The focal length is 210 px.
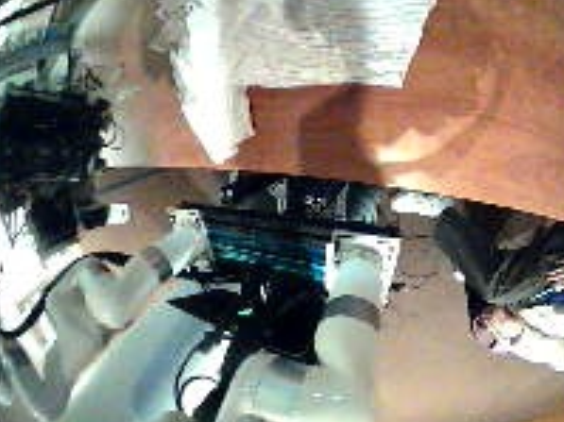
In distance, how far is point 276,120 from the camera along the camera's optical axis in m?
0.318

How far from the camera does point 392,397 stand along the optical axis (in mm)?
1674

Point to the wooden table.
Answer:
(528, 86)

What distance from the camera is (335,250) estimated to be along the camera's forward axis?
0.412 metres

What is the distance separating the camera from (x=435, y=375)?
1.310 metres

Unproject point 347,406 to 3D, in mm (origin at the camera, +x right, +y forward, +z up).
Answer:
(54, 150, -189)

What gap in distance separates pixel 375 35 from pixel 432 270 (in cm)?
123.5

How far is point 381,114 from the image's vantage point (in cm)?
24.9

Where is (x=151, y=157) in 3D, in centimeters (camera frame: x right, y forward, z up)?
(-31.9, 48.1, 13.0)

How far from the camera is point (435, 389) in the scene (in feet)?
4.522

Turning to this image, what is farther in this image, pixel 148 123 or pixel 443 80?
pixel 148 123

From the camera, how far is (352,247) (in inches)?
15.40

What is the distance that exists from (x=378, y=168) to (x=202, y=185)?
4.574 feet

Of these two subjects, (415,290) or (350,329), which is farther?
(415,290)

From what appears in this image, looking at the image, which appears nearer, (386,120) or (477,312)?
(386,120)

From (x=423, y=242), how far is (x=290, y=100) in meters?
1.057

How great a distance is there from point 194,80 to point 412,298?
1.494 meters

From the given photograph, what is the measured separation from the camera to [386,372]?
152.5 cm
